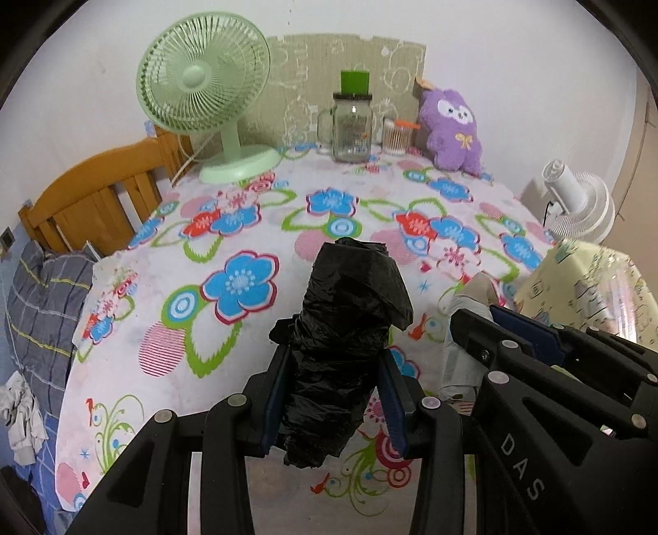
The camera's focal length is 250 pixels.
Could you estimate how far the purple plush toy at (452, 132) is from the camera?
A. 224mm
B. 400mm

B. 400mm

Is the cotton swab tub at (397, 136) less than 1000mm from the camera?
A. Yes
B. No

A. Yes

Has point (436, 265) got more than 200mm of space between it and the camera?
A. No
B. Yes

B. Yes

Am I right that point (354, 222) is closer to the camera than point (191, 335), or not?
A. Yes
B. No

B. No

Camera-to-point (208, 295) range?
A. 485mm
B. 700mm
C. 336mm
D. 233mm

D. 233mm

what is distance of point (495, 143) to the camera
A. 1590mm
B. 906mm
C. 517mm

C. 517mm

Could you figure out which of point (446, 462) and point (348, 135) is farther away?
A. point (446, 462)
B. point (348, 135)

B. point (348, 135)

